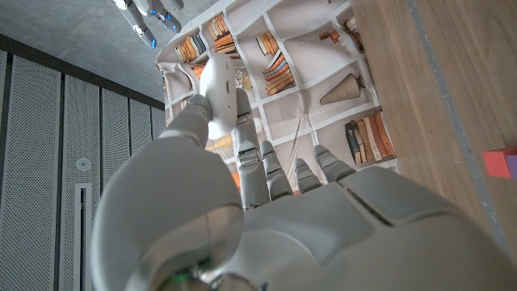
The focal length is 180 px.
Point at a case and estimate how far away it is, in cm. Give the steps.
Pixel: (216, 93)
Edge pixels: (215, 53), (221, 137)
Size in pixels = sqrt((221 - 215)^2 + (137 - 53)^2) = 84 px
True size: about 6.0 cm
Depth = focal length * true size / size in pixels = 180 * 6.0 / 84 = 12.9 cm
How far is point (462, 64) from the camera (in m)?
0.238
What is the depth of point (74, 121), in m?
1.089
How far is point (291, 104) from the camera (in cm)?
63.9
